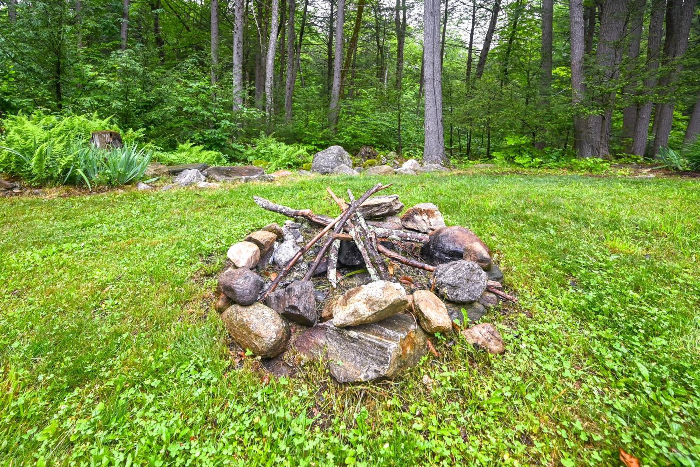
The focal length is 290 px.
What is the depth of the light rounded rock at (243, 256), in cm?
248.6
